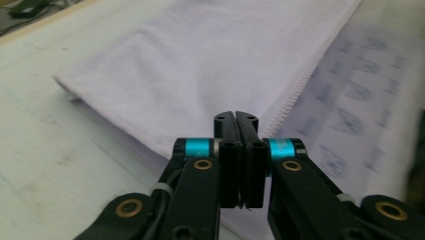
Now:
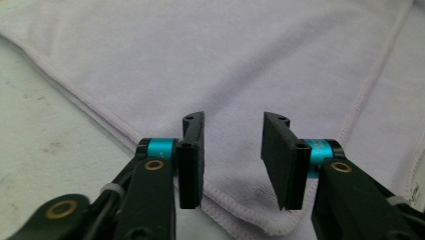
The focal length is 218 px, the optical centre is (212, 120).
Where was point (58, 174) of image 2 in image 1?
[69, 180]
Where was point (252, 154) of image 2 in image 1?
hidden
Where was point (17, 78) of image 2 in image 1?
[35, 106]
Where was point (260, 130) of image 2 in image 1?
hidden
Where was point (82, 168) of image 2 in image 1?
[87, 176]
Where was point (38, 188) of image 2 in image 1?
[55, 191]
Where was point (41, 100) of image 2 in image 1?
[54, 123]
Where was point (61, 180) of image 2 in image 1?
[72, 185]
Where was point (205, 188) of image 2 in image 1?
hidden
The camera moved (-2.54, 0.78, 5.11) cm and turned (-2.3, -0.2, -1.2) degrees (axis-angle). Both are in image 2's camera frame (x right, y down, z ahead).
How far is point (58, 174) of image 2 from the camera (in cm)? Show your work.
Match in image 1: (69, 180)
Lens distortion: small
Without the rotation = (69, 180) rotated by (2.3, 0.2, 1.2) degrees = (70, 168)
Shift in x = 70 − 58 = 12 px
Pixels from centre = 70 − 212 = -142 px
Depth = (focal length × move right − pixels from centre × move ahead) ÷ shift = (218 × (-2.54) − (-142) × 5.11) ÷ 12 = (-553.72 − (-725.62)) ÷ 12 = 171.9 ÷ 12 = 14.3 cm
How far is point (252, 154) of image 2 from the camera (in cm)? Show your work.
Match in image 1: hidden, so can't triangulate
Depth by eye ≈ 14.7 cm
